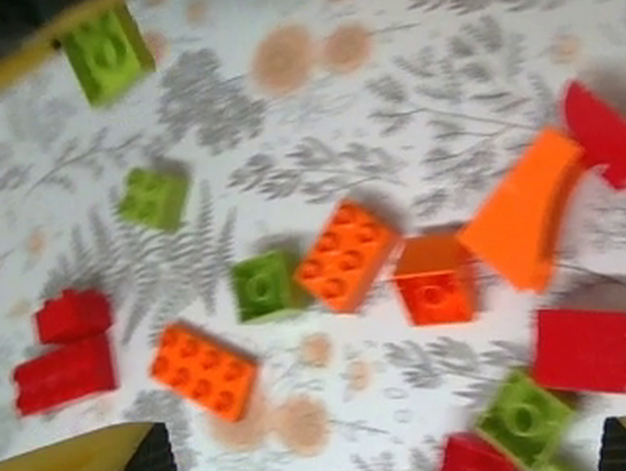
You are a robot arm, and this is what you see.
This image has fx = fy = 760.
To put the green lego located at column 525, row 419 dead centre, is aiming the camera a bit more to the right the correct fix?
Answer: yes
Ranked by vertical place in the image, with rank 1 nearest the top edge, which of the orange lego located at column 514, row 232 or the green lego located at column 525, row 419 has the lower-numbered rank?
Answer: the orange lego
